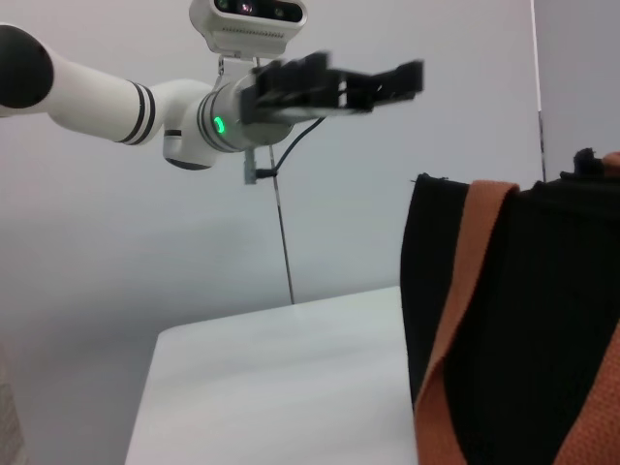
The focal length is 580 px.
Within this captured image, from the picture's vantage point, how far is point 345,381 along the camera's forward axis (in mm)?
558

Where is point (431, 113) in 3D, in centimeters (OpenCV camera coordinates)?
(16.6, -17.3, 84.8)

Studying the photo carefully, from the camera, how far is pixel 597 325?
247mm

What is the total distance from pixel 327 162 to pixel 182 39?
0.829ft

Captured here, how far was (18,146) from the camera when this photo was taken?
2.492ft

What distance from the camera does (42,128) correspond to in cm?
76.1

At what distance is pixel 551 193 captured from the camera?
0.275 meters

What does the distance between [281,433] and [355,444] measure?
0.215 ft

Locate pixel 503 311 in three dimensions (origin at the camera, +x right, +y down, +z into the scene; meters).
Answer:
(0.092, 0.038, 0.290)

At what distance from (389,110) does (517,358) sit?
60.3 centimetres

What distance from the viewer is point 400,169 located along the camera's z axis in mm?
853

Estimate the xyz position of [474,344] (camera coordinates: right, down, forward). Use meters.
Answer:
(0.082, 0.058, 0.307)

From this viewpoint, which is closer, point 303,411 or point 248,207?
point 303,411

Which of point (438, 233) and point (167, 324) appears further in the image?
point (167, 324)

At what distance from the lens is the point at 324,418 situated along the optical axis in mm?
491

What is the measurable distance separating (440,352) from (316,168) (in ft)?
1.780

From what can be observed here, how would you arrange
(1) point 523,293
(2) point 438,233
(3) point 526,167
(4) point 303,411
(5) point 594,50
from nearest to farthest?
(1) point 523,293 → (2) point 438,233 → (4) point 303,411 → (5) point 594,50 → (3) point 526,167

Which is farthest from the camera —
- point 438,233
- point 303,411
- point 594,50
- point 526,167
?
point 526,167

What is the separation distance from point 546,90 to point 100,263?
2.218 ft

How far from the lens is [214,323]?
2.642 ft

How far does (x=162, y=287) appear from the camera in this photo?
819 millimetres

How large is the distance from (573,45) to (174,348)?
2.171 ft

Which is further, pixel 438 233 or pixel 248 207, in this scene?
pixel 248 207
